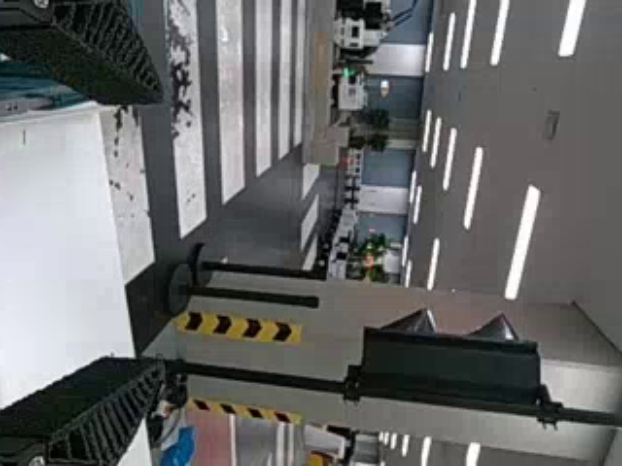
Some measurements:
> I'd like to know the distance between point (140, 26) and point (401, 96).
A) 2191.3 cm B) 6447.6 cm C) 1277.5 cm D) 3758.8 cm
C
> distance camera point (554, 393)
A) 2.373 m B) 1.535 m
A
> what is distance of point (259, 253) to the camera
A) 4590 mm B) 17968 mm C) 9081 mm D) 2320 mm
A
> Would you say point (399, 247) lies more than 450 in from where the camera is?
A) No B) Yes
B
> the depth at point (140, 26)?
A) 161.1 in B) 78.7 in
B
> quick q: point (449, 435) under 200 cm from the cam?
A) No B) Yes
A
